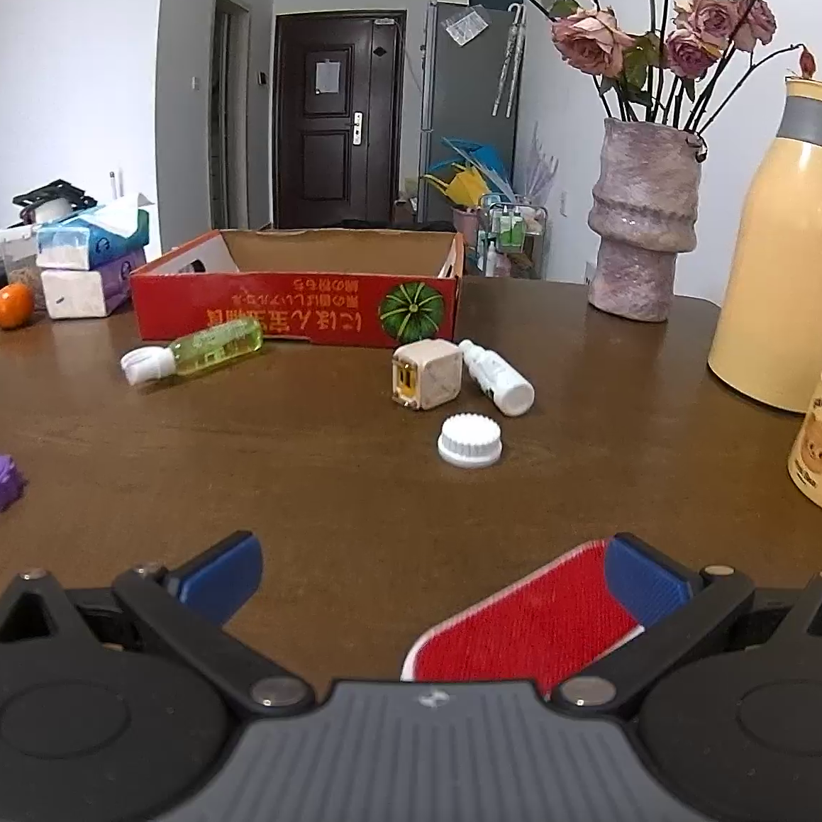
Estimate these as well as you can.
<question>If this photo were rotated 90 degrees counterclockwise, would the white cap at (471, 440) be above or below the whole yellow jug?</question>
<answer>below</answer>
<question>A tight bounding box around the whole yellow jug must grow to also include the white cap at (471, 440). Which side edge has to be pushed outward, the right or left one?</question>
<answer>left</answer>
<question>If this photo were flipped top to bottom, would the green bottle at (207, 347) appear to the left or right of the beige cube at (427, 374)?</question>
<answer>left</answer>
